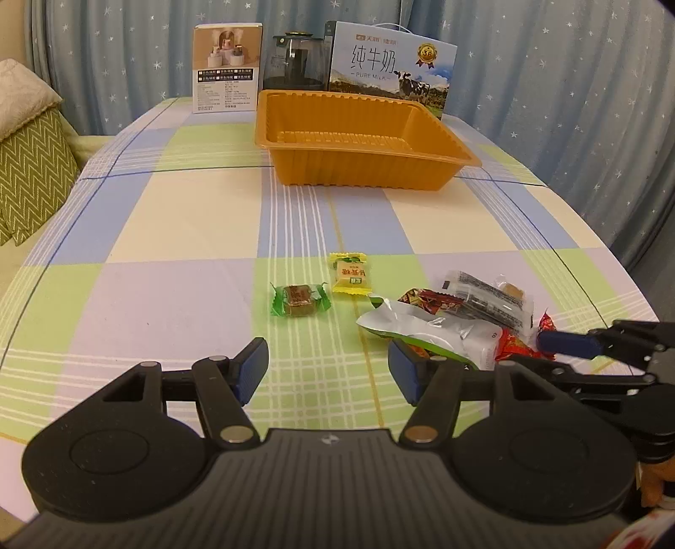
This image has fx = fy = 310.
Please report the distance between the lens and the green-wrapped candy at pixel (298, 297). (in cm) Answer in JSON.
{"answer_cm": 22.2}

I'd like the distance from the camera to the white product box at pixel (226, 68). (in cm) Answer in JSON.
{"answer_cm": 49.7}

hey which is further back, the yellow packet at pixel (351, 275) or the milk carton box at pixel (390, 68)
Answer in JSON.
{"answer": "milk carton box"}

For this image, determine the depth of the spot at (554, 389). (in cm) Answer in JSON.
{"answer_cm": 6.7}

